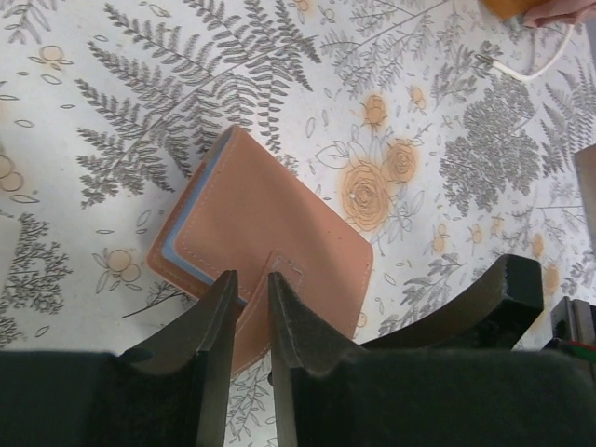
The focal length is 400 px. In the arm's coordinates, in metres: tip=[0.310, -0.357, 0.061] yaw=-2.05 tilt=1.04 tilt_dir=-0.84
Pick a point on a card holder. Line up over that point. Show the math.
Card holder: at (252, 225)
Going straight down, the gripper lands at: (197, 272)
Gap right in the image ≈ 0.013 m
Gap up in the image ≈ 0.021 m
Image right, in the arm's axes = (cos(yaw), sin(yaw)) = (cos(-2.05), sin(-2.05)) = (-0.461, -0.887)
Image up, in the arm's axes = (-sin(yaw), cos(yaw)) = (0.887, -0.461)
Move = gap right * image right + gap up * image up = 0.013 * (-0.461, -0.887) + 0.021 * (0.887, -0.461) = (0.013, -0.021) m
Goal = tip + move = (0.310, -0.357) + (0.013, -0.021) = (0.323, -0.378) m
Length of the move = sqrt(0.013^2 + (-0.021)^2) = 0.025 m
Already lined up (within 0.02 m)? 0.025 >= 0.02, so no
